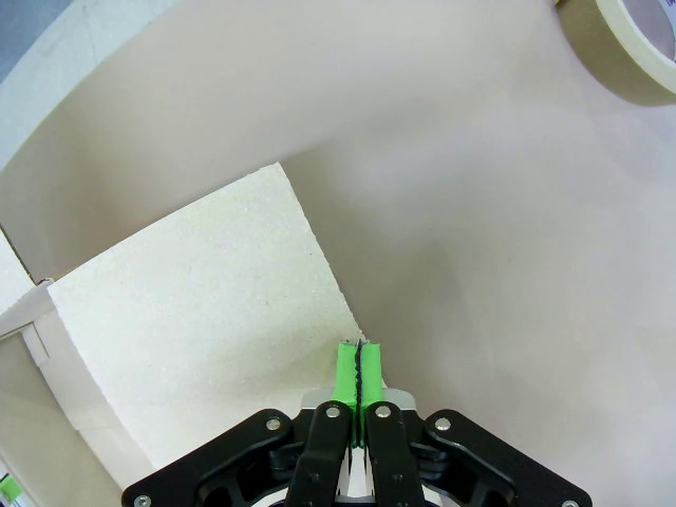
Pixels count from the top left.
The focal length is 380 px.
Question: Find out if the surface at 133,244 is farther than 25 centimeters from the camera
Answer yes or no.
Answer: no

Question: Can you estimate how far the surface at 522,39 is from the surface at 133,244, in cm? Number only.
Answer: 22.5

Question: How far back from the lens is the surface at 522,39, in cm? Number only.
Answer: 17.4

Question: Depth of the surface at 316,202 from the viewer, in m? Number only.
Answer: 0.218

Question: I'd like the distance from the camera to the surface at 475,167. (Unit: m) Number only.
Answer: 0.198

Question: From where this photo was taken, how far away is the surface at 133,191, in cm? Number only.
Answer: 23.6

